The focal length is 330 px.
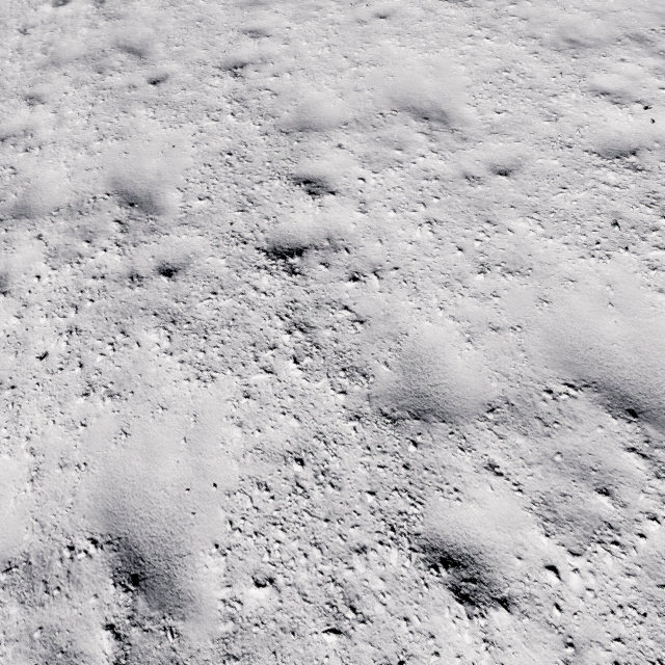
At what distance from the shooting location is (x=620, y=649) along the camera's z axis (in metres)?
2.11

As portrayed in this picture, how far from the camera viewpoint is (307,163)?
4395mm

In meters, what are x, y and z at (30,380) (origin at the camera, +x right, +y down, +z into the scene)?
(-3.08, 0.49, 3.39)

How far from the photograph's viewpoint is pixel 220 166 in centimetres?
454

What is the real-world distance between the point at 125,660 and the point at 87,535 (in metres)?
0.91

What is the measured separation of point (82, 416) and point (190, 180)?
3176mm

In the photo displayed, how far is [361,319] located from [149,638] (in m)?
2.95

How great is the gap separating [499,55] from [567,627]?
6718mm

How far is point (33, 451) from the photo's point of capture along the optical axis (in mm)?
3055

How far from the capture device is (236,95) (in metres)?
5.25

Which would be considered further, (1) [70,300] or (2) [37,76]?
(2) [37,76]

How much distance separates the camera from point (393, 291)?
3.43 metres

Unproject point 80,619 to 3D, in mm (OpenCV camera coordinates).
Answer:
(-1846, 2104, 2436)

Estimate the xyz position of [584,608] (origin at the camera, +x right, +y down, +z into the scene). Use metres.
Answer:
(1.68, 1.84, 2.21)

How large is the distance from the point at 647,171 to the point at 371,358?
3.91 metres

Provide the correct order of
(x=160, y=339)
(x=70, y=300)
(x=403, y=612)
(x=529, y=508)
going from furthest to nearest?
1. (x=70, y=300)
2. (x=160, y=339)
3. (x=529, y=508)
4. (x=403, y=612)

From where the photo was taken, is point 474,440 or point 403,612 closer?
point 403,612

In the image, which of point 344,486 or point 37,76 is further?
point 37,76

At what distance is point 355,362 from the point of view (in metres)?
3.12

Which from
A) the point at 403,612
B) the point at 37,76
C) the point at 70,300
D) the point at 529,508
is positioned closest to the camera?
the point at 403,612

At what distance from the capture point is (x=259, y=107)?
505 centimetres

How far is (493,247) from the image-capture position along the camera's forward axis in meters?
3.53

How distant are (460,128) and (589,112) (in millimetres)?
1633
